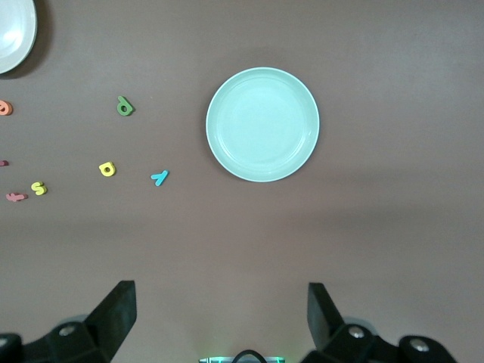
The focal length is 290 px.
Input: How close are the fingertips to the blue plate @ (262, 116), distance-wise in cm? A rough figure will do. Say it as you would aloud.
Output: Forty-one centimetres.
